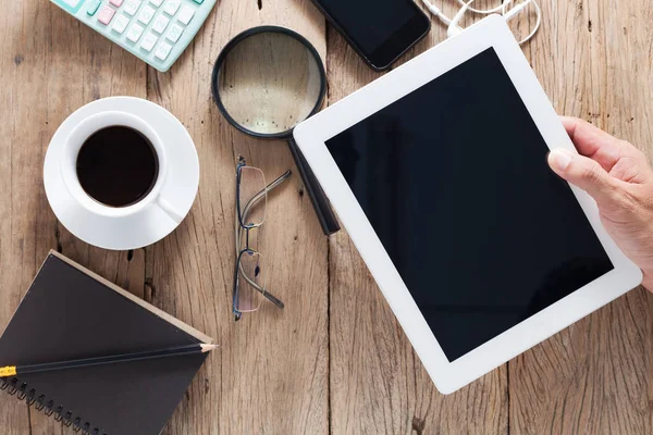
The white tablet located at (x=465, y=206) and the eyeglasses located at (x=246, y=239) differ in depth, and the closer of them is the white tablet.
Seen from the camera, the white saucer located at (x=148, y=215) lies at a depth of 81 cm.
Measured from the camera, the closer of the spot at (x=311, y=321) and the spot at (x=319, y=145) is the spot at (x=319, y=145).
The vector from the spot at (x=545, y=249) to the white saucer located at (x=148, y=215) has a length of 33 cm.
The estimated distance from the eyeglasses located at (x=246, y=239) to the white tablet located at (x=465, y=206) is 22 cm.
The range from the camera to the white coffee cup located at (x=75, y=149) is 78 cm.
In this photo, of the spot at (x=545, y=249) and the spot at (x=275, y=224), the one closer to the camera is the spot at (x=545, y=249).
